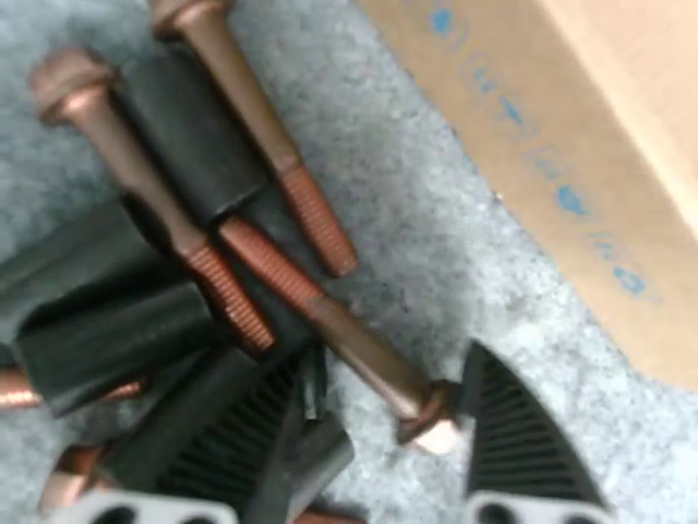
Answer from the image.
estimated depth of the box located at (567, 165) - 9.3 cm
estimated depth of the bolt located at (328, 318) - 11.3 cm
estimated depth of the spot at pixel (515, 106) - 9.4 cm
estimated depth of the spot at pixel (48, 147) - 10.7 cm
estimated depth of the spot at pixel (207, 491) - 7.9 cm
estimated depth of the spot at pixel (582, 329) - 13.5 cm
the spot at pixel (296, 325) depth estimate - 12.0 cm
